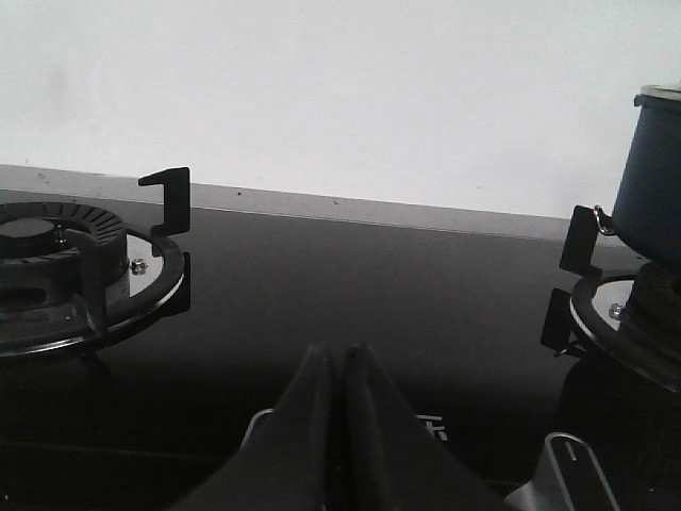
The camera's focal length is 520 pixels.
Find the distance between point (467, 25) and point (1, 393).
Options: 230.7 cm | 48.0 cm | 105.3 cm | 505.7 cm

48.0 cm

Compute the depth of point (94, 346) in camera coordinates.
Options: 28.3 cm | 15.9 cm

28.3 cm

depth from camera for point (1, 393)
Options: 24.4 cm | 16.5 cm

24.4 cm

